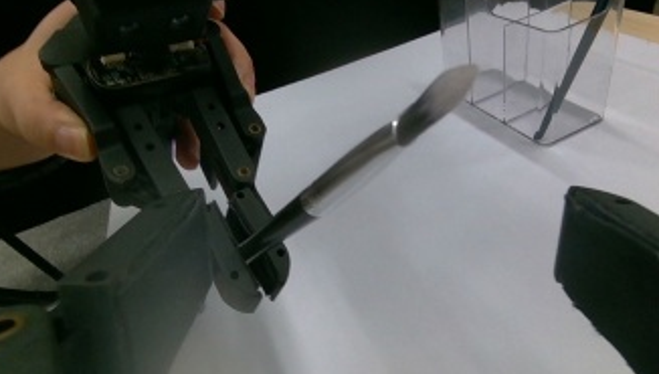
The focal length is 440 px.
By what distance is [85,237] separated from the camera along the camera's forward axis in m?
1.499

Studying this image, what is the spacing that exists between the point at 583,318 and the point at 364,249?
12.3cm

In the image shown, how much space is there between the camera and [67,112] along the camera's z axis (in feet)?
0.560

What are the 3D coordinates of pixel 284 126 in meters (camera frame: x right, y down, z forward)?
(-0.043, -0.059, 0.426)

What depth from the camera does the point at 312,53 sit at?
2.994 ft

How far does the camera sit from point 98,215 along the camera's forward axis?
5.166 ft

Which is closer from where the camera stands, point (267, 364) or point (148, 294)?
point (148, 294)

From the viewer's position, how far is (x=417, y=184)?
310 millimetres

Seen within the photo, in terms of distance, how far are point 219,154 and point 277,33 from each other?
0.758m

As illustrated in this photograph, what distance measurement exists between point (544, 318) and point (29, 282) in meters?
1.564

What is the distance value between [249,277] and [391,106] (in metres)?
0.285

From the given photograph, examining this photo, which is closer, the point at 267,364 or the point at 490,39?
the point at 267,364

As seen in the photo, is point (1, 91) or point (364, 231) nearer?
point (1, 91)

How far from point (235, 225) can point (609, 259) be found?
5.02 inches

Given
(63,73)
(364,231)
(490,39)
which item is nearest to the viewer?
(63,73)

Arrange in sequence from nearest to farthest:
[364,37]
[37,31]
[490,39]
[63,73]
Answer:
[63,73]
[37,31]
[490,39]
[364,37]

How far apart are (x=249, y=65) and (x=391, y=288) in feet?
0.461

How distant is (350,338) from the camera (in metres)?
0.229

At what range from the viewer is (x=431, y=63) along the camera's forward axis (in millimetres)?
454

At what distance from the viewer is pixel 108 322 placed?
60mm

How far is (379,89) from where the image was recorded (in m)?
0.437

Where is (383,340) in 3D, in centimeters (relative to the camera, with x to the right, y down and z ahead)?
(2.7, 7.8, 22.4)

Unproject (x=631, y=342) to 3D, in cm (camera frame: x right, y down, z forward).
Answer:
(5.2, 2.7, 7.3)
